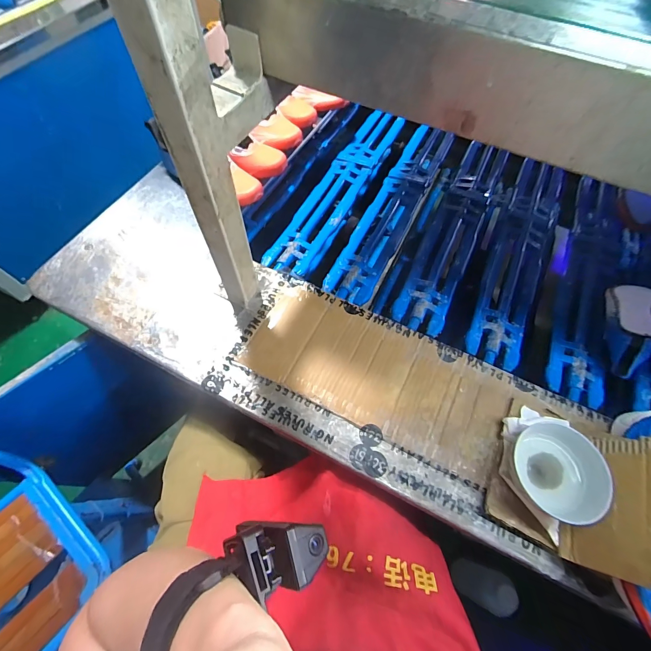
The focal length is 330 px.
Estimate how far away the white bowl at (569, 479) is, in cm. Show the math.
Edges: (561, 422), (561, 522)
Physical span ≈ 12.5 cm
Span in the image = 522 - 422 = 100 px
Distance from the camera = focal length × physical span / span in the image = 330 × 12.5 / 100 = 41.2 cm
